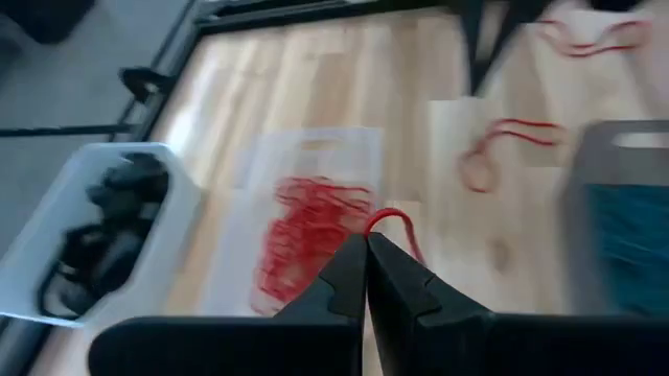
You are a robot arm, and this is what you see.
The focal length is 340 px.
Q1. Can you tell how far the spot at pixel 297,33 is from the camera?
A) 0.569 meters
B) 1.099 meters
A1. A) 0.569 meters

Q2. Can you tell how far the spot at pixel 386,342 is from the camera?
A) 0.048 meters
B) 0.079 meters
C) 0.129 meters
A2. B) 0.079 meters

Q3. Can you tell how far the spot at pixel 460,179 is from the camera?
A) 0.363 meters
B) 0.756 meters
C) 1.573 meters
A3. A) 0.363 meters

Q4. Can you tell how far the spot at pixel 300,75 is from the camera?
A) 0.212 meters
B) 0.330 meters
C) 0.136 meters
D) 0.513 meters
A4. D) 0.513 meters

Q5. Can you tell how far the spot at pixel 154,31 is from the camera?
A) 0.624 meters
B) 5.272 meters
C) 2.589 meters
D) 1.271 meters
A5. C) 2.589 meters

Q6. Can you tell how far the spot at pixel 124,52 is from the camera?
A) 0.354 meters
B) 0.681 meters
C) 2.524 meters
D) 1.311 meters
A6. C) 2.524 meters

